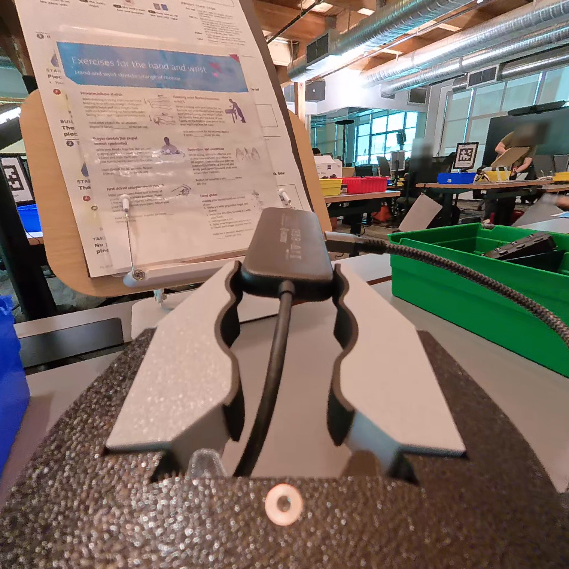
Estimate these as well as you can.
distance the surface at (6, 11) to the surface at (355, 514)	619.9 cm
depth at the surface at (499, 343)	35.3 cm
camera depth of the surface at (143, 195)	34.7 cm
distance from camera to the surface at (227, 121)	41.0 cm
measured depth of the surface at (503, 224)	375.5 cm
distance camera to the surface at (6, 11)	392.1 cm
